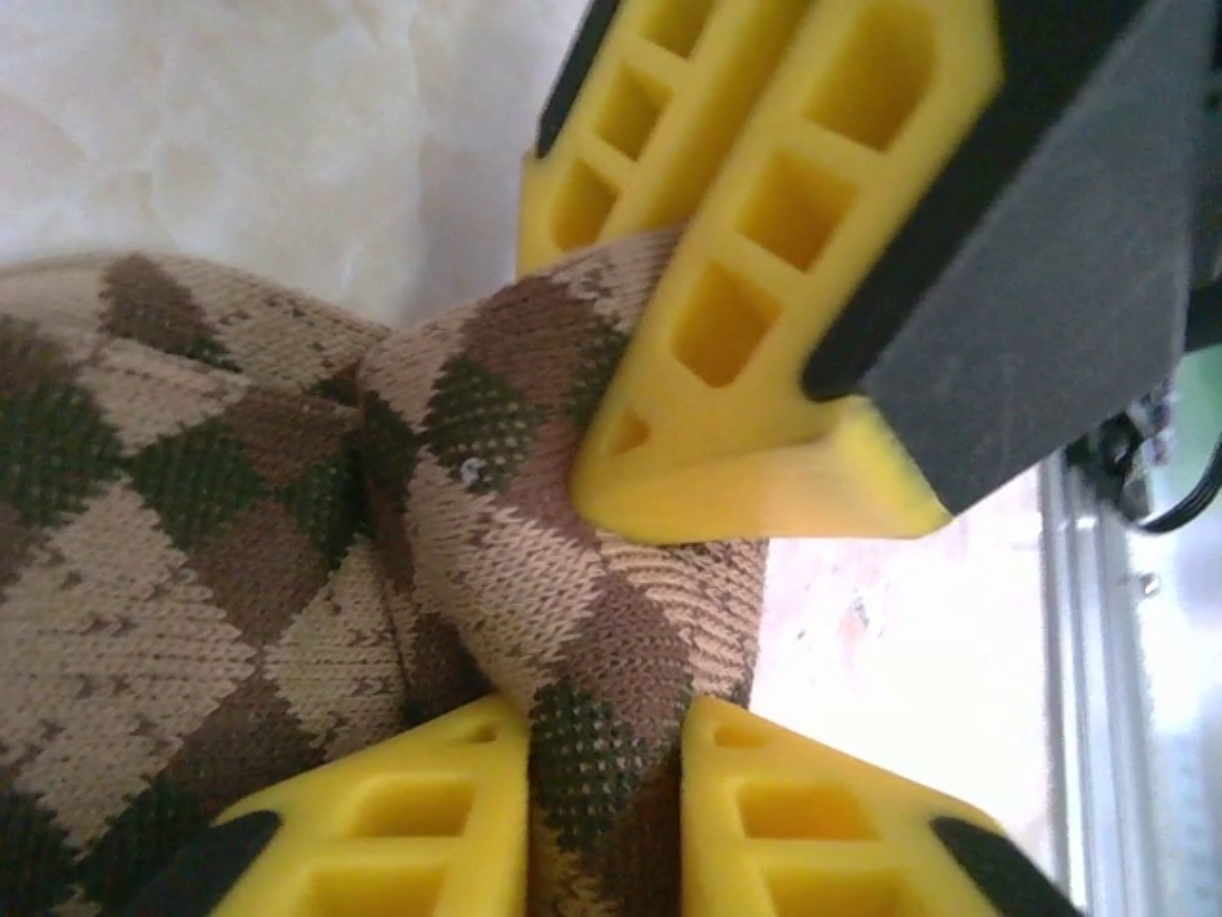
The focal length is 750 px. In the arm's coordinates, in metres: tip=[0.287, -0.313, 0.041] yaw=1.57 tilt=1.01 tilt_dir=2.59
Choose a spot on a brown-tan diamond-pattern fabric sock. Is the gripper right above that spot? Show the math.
Brown-tan diamond-pattern fabric sock: at (291, 530)
Going straight down, the gripper lands at: (489, 738)
Offset right in the picture ≈ -0.037 m
Offset up in the picture ≈ 0.023 m
Picture right, in the arm's axes = (cos(yaw), sin(yaw)) = (cos(1.57), sin(1.57)) = (0.001, 1.000)
Picture up, in the arm's axes = (-sin(yaw), cos(yaw)) = (-1.000, 0.001)
Move = offset right · picture right + offset up · picture up = -0.037 · (0.001, 1.000) + 0.023 · (-1.000, 0.001) = (-0.023, -0.037) m
Target = tip + move = (0.287, -0.313) + (-0.023, -0.037) = (0.264, -0.350) m
Distance to move = √((-0.023)² + (-0.037)²) = 0.044 m
Lined up (within 0.02 m)? 0.044 ≥ 0.02, so no
